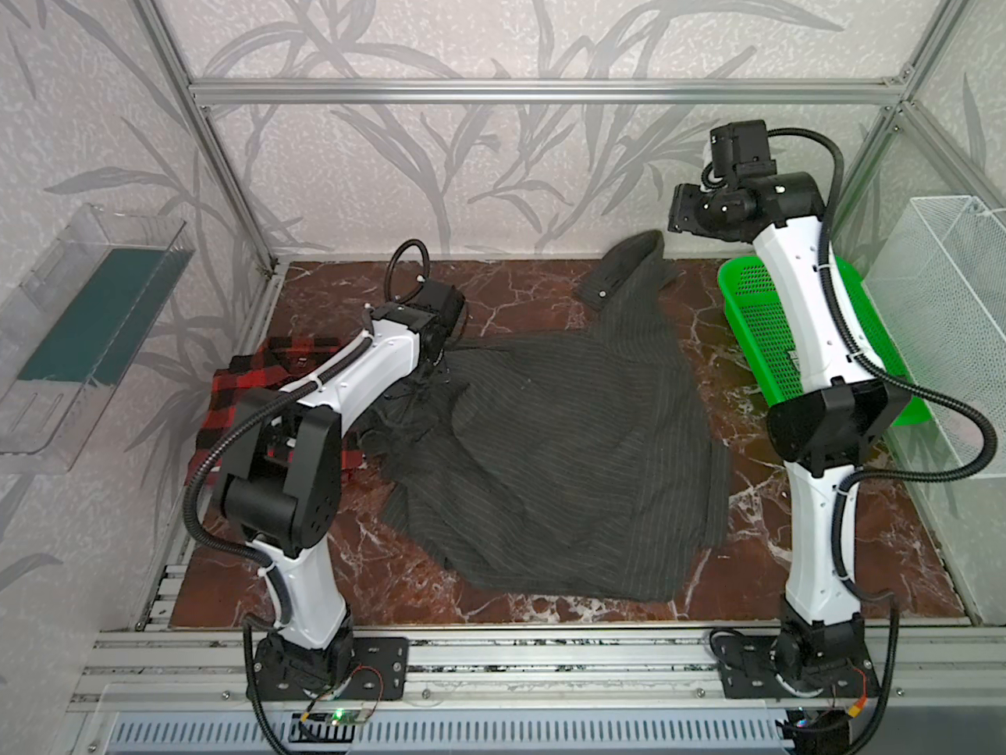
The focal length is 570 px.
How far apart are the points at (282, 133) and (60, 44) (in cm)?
35.8
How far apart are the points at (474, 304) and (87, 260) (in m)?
0.639
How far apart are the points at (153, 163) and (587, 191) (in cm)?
76.6
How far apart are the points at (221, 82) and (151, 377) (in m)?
0.499
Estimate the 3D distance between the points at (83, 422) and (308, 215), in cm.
66.4
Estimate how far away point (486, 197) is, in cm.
117.7
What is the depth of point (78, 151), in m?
0.761
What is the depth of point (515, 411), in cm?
100.1
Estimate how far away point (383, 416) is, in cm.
92.1
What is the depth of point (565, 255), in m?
1.276
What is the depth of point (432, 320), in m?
0.704
